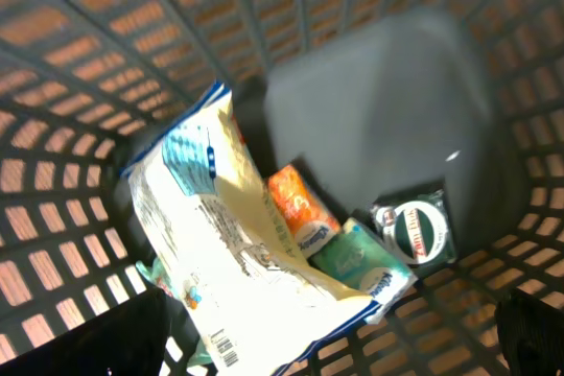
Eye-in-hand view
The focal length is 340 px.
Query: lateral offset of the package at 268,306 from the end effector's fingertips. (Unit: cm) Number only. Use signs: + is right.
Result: -3.9
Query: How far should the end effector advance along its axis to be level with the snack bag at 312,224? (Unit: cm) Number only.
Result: 17.4
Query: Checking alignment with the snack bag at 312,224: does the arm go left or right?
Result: left
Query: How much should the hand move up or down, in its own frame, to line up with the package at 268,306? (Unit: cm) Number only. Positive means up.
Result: -9.3
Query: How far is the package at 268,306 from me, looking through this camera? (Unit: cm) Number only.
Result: 22.0
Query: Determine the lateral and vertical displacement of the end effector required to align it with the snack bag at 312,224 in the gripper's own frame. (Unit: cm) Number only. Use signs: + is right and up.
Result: (-1.4, -8.1)
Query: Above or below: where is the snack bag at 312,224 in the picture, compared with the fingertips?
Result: above
